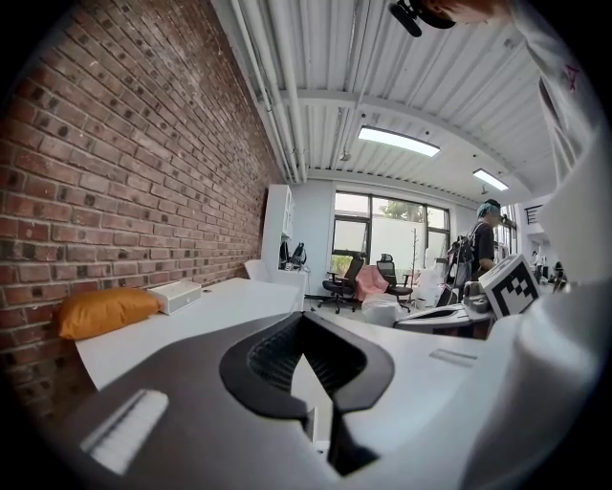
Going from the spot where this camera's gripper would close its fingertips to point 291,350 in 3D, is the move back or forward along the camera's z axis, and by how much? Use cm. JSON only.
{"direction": "back", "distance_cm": 2.3}

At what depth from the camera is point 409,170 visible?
2566 mm

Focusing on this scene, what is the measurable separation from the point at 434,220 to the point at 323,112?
13.396 feet

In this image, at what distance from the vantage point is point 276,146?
1903 millimetres

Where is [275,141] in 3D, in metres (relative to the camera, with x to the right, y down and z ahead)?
(-0.395, -1.456, 1.773)

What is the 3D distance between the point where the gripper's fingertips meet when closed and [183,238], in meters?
0.881

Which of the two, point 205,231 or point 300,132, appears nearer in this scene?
point 205,231

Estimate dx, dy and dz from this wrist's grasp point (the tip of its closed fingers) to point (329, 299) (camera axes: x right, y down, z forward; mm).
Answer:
(525, 1097, 2761)

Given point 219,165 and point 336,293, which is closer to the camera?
point 219,165

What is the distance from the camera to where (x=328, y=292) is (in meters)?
3.015

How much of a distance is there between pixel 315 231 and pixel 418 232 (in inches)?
113.27

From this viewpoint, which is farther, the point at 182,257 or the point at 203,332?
the point at 182,257

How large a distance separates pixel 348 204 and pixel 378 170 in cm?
104.0

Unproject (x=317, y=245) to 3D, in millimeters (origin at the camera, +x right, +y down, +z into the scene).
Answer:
(303, 34, 3079)

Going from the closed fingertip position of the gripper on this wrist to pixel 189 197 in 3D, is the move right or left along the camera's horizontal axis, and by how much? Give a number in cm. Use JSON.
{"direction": "left", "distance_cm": 65.5}

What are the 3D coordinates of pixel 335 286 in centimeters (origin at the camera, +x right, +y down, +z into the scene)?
(58.5, 79.9, 260.0)

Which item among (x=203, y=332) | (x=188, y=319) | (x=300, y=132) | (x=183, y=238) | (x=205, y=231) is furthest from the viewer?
(x=300, y=132)

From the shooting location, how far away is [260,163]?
5.225 feet

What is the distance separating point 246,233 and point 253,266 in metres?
0.356

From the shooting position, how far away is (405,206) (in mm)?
3362

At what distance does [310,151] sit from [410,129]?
1756 millimetres

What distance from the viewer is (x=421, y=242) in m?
3.298

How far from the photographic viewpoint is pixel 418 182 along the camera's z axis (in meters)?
2.919

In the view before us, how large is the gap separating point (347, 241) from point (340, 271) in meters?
0.721

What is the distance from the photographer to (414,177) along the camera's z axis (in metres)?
2.765

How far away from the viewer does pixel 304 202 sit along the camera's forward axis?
10.214 feet

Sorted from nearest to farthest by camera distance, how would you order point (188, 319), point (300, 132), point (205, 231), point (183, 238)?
point (188, 319)
point (183, 238)
point (205, 231)
point (300, 132)
